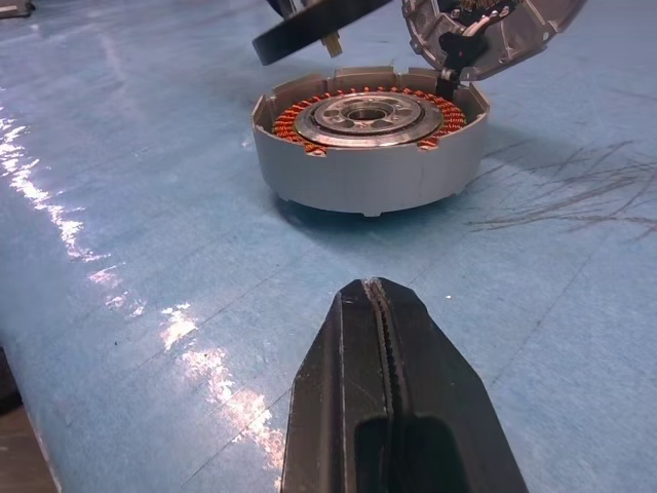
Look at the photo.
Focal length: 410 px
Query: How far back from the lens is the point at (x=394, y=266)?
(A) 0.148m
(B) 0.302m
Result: A
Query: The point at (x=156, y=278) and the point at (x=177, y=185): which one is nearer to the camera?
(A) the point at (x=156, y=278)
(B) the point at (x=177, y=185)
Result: A
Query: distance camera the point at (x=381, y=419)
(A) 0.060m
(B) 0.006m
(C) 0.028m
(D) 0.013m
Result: A
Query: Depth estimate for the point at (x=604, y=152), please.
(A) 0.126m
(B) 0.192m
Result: B
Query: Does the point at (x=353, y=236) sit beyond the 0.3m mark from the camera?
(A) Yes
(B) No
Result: B
